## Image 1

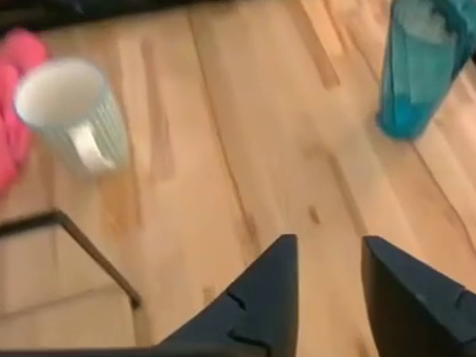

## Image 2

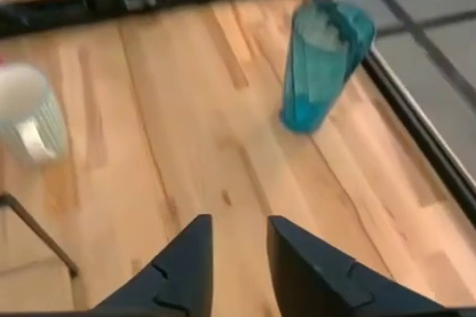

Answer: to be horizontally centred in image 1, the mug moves right.
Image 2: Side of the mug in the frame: left.
